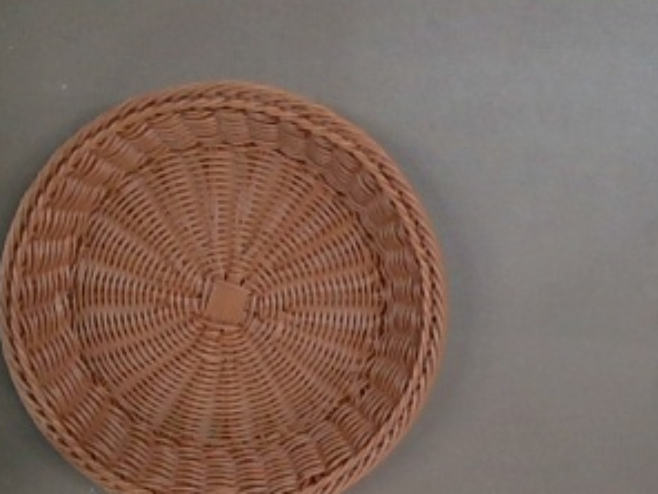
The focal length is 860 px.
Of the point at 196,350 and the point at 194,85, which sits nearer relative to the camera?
the point at 194,85

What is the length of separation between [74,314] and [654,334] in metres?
0.425

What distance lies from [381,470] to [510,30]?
0.331m

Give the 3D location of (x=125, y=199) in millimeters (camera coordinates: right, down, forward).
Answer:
(-138, -31, 592)

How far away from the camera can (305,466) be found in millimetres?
597

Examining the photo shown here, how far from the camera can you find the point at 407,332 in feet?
1.935

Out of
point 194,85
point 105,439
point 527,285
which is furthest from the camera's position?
point 527,285

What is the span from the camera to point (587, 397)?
2.118 feet

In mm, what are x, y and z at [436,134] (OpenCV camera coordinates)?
(76, -77, 617)

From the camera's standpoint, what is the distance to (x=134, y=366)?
606 millimetres

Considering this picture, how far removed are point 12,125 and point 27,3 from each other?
8.1cm

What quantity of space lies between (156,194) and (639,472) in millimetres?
420

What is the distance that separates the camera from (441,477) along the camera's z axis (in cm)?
64.5

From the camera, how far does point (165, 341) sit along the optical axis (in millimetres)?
607

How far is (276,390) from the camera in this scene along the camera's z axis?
0.615m

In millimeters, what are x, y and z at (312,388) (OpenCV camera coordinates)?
(-12, 102, 615)

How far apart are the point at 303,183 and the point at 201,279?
97 mm

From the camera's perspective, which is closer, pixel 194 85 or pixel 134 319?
pixel 194 85

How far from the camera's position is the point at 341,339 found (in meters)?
0.612

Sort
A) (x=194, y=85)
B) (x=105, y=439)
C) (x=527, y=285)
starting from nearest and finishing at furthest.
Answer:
(x=194, y=85)
(x=105, y=439)
(x=527, y=285)

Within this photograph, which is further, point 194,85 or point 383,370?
point 383,370

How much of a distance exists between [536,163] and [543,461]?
0.225m

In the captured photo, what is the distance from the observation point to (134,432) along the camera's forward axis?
603mm
